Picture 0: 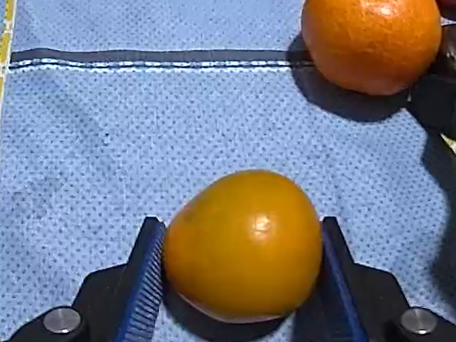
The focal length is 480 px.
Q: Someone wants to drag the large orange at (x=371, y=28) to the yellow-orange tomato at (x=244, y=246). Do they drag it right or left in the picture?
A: Left.
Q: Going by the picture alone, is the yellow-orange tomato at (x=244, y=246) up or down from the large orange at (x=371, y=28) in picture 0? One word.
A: Down.
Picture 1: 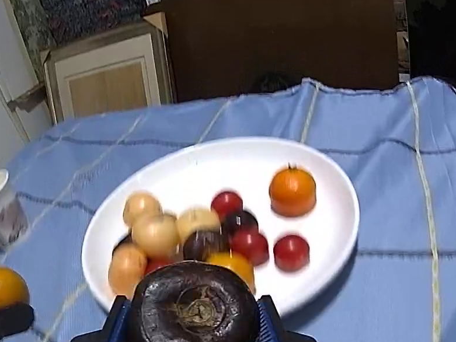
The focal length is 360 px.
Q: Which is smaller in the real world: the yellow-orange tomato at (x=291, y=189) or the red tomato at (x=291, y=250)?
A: The red tomato.
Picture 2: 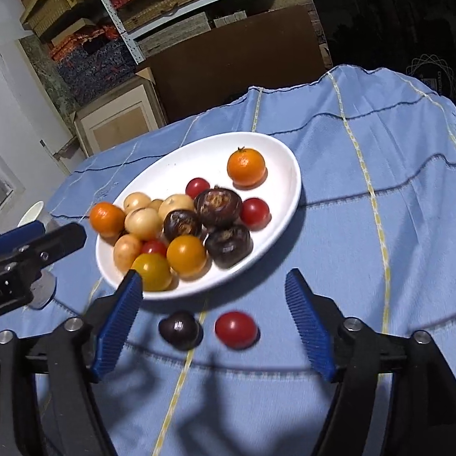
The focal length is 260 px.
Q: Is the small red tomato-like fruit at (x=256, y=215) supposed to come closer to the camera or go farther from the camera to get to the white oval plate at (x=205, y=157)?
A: Farther.
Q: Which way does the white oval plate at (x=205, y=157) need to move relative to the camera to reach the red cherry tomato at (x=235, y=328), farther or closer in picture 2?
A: Closer.
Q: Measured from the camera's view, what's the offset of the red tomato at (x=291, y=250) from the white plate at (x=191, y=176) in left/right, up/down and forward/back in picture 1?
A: 8.0 cm right / 7.2 cm down / 14.6 cm back.
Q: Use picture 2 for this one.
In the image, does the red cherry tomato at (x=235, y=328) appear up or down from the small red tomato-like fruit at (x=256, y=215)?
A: Down.
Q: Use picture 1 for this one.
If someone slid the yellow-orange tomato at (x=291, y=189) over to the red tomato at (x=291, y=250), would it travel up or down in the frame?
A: Down.
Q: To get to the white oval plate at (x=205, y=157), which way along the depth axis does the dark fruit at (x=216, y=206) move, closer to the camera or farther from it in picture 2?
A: Farther.
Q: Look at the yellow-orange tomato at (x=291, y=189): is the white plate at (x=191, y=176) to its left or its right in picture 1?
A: Left.
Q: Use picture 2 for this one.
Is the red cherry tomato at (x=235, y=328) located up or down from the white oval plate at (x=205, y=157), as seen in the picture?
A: Down.
